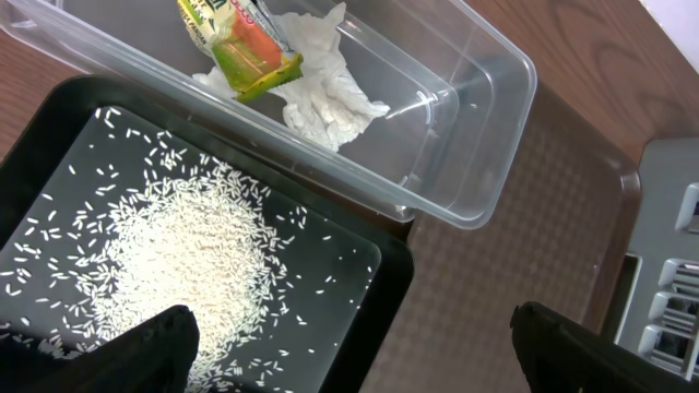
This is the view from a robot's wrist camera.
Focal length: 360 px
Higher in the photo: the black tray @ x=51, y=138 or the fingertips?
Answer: the black tray @ x=51, y=138
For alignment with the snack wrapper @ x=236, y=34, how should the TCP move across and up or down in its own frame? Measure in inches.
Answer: left: 2.9in, up: 2.6in
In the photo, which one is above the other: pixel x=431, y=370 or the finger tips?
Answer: the finger tips
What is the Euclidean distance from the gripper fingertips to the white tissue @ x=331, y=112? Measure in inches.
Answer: 7.8in
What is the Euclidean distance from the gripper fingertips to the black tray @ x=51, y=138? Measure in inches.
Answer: 9.6in
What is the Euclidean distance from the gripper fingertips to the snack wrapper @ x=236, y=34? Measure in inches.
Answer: 7.9in
